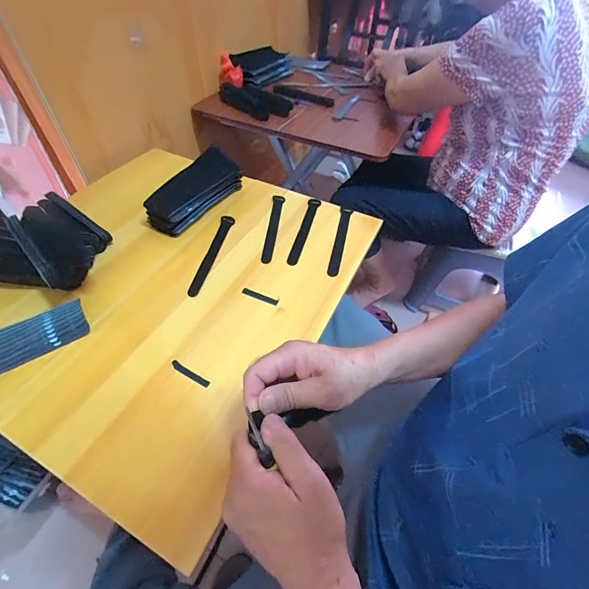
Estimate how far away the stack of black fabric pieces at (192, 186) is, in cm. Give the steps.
Endpoints: (152, 226), (234, 161)
Actual span: about 20.5 cm
Span in the image = sqrt((234 - 152)^2 + (226 - 161)^2) = 105 px
Focal length: about 320 px
Distance = focal length * actual span / span in the image = 320 * 20.5 / 105 = 62.5 cm
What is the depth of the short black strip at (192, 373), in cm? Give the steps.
Endpoints: (171, 362), (208, 386)
Actual span: about 5.8 cm
Span in the image = sqrt((208 - 171)^2 + (386 - 362)^2) = 44 px
Distance = focal length * actual span / span in the image = 320 * 5.8 / 44 = 42.2 cm
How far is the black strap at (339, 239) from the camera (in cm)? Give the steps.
Endpoints: (346, 210), (331, 277)
Actual span: about 12.9 cm
Span in the image = sqrt((346 - 331)^2 + (277 - 210)^2) = 69 px
Distance = focal length * actual span / span in the image = 320 * 12.9 / 69 = 59.8 cm
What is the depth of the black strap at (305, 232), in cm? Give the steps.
Endpoints: (315, 199), (291, 266)
Actual span: about 13.7 cm
Span in the image = sqrt((315 - 291)^2 + (266 - 199)^2) = 71 px
Distance = focal length * actual span / span in the image = 320 * 13.7 / 71 = 61.7 cm
